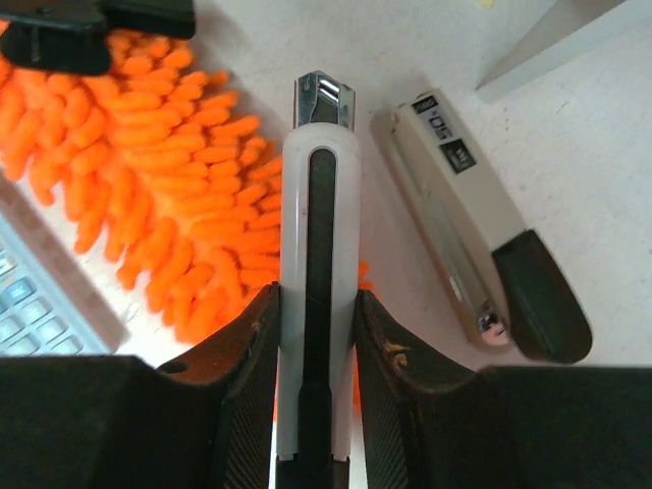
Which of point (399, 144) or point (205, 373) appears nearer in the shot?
point (205, 373)

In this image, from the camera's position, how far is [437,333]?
0.232 meters

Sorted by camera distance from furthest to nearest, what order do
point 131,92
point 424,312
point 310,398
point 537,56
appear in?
point 424,312 → point 537,56 → point 131,92 → point 310,398

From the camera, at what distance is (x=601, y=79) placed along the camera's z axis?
9.94 inches

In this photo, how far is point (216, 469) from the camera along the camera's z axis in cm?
6.1

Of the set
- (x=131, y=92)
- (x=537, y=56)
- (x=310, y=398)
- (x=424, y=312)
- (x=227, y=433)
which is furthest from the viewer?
(x=424, y=312)

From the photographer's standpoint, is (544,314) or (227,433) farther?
(544,314)

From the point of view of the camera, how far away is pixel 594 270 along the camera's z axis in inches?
10.03

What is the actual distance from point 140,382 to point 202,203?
138 millimetres

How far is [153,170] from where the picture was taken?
164mm

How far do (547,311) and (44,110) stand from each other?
0.225 metres

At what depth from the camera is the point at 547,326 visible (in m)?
0.181

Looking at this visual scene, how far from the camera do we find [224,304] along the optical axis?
0.565 feet

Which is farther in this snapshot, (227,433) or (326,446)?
(326,446)

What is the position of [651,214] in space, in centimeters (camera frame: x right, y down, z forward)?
(21.5, -2.3, 26.3)

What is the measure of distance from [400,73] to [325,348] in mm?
166

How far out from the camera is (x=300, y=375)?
0.417 ft

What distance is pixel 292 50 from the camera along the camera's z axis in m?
0.210

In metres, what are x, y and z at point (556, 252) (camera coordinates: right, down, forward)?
(0.144, 0.002, 0.248)

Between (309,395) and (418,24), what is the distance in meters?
0.206

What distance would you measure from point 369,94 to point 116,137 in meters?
0.129

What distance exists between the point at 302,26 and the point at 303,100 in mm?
106

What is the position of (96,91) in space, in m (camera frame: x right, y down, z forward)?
(-0.091, -0.063, 0.158)
